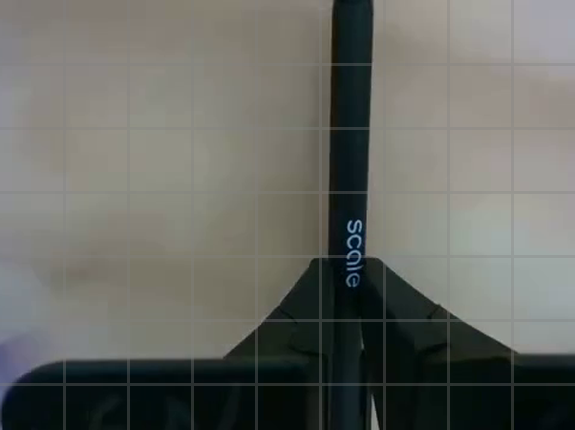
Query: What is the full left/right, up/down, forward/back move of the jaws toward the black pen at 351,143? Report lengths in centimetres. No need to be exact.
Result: left 0, up 4, back 0
